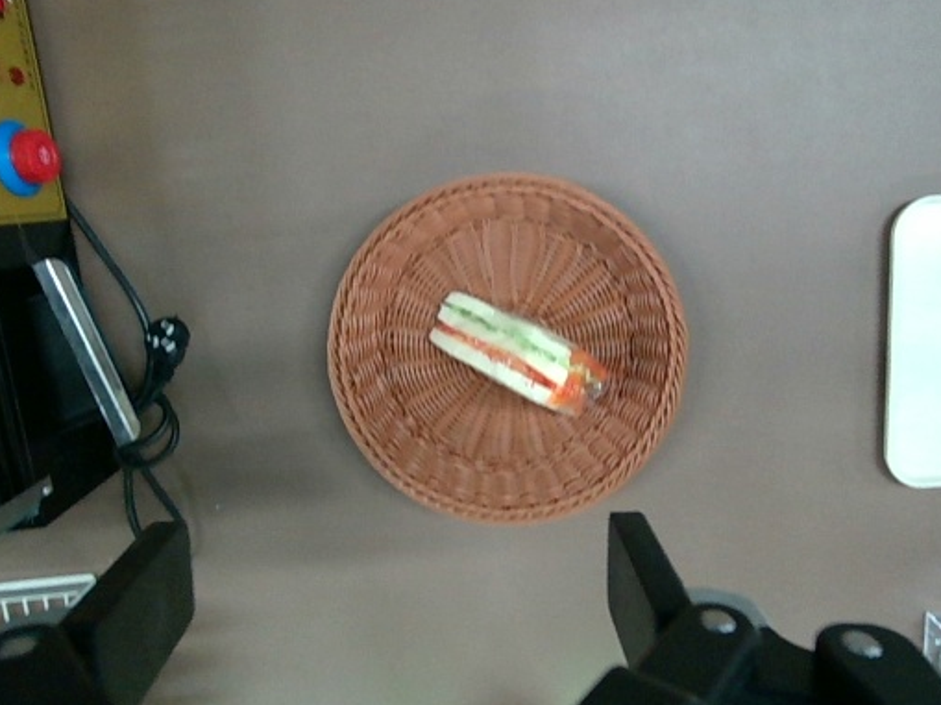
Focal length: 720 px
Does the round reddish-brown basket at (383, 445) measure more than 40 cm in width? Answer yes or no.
no
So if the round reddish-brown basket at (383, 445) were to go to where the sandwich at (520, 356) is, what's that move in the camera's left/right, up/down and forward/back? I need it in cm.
right by 11.3 cm, up by 8.2 cm and back by 7.1 cm
